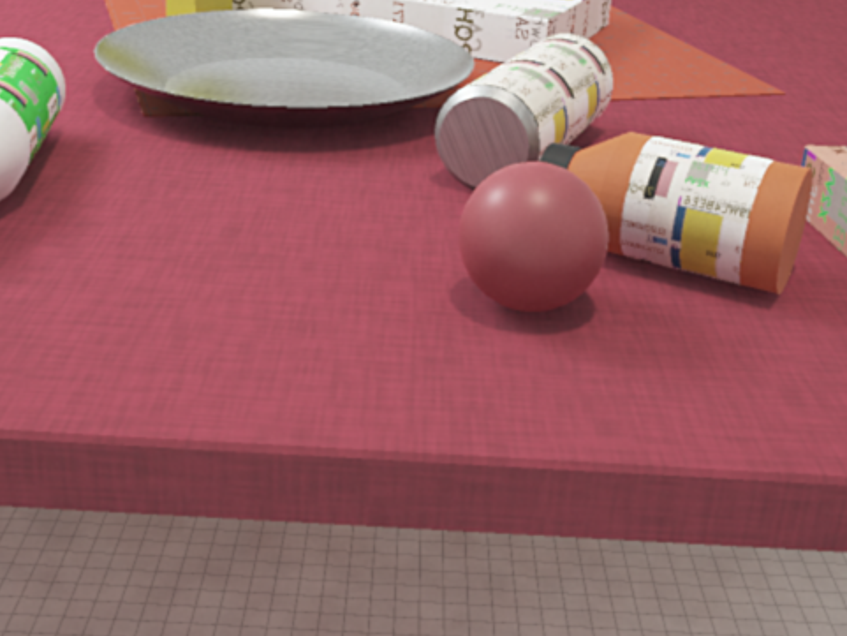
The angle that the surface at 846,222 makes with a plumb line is 0 degrees.
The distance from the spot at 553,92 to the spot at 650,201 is 12.0 centimetres.
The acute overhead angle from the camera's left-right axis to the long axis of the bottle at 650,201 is 28 degrees.
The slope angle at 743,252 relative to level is 81 degrees.
